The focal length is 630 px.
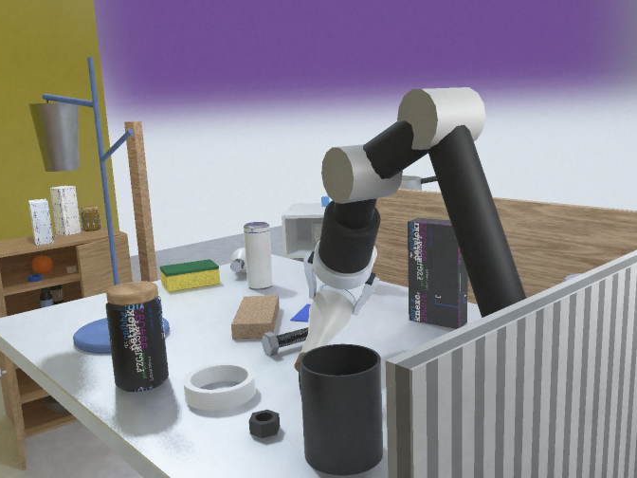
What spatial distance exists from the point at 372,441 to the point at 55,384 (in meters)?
0.494

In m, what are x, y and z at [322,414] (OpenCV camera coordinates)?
(0.004, 0.177, 0.634)

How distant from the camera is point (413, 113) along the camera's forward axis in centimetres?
65.9

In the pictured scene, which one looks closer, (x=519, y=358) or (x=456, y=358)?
(x=456, y=358)

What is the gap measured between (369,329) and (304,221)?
71.01 inches

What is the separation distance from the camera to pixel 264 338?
3.141ft

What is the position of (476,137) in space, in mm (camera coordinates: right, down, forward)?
(170, -109, 678)

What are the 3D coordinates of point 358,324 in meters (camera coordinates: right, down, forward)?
(0.068, 0.146, 1.070)

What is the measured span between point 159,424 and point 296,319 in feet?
1.260

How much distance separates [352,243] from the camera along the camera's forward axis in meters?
0.758

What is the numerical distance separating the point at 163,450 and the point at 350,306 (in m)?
0.321

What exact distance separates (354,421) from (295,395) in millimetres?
205

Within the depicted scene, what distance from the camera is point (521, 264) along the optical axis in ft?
4.750

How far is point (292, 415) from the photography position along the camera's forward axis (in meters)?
0.770

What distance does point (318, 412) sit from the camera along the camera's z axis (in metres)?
0.635

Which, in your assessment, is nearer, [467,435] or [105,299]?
[467,435]

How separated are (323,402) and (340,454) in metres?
0.058

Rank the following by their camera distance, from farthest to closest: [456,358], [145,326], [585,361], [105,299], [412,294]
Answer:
[105,299], [412,294], [145,326], [585,361], [456,358]

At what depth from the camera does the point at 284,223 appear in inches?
100.01

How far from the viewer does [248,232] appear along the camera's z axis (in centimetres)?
127.2

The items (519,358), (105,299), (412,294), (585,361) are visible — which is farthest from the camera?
(105,299)

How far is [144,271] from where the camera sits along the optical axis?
9.108 feet
